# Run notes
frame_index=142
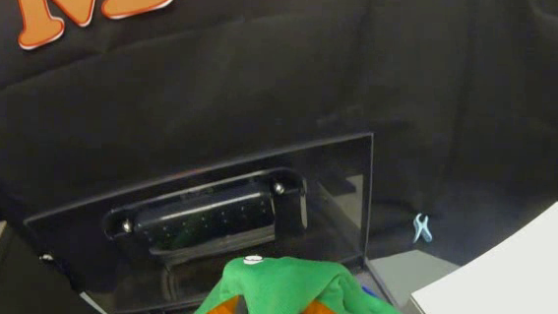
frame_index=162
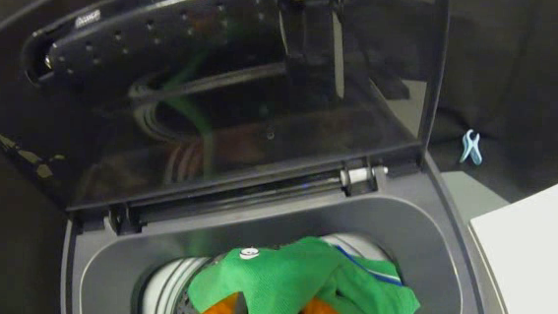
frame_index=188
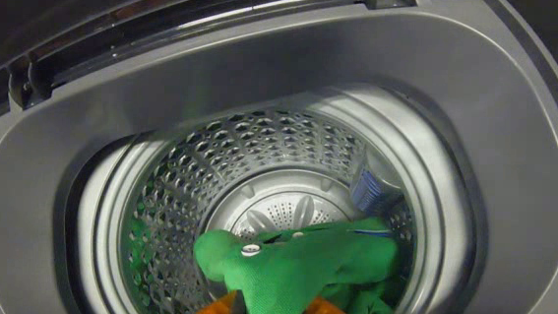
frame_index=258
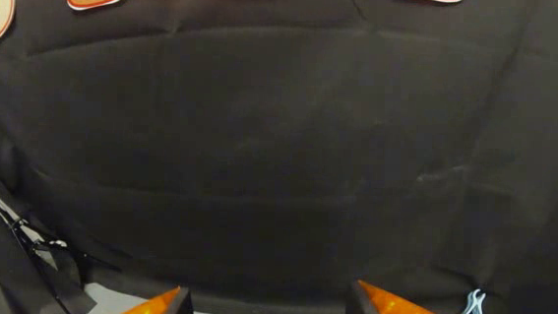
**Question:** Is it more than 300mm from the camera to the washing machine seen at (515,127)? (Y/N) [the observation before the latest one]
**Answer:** N

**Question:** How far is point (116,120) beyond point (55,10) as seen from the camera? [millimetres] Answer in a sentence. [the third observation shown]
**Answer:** The distance from the camera to point (116,120) exceeds that to point (55,10) by 55mm.

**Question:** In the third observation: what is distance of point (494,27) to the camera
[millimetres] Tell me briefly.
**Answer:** The estimated depth of point (494,27) from the camera is 138mm.

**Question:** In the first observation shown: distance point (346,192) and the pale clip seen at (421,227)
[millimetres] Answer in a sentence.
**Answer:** The real-world distance between point (346,192) and the pale clip seen at (421,227) is approximately 1092mm.

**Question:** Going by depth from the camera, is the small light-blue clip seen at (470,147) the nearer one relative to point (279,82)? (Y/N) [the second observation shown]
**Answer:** N

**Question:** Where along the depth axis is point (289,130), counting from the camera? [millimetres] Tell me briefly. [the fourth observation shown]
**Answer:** The z-distance from the camera to point (289,130) is 607mm.

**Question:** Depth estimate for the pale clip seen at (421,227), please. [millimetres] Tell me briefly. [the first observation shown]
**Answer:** The depth of the pale clip seen at (421,227) is 1254mm.

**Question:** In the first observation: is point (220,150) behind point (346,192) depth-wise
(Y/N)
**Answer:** Y

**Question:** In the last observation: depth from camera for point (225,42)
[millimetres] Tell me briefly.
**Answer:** Along the camera's viewing axis, point (225,42) is 513mm out.

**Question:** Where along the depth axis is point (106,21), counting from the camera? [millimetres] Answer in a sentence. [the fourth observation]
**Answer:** As far as I can tell, point (106,21) is 477mm from the camera.

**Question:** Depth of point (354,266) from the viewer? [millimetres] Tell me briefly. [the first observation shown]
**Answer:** Point (354,266) sits 420mm from the camera.

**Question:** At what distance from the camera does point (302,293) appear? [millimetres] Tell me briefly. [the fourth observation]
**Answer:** The depth at point (302,293) is 959mm.

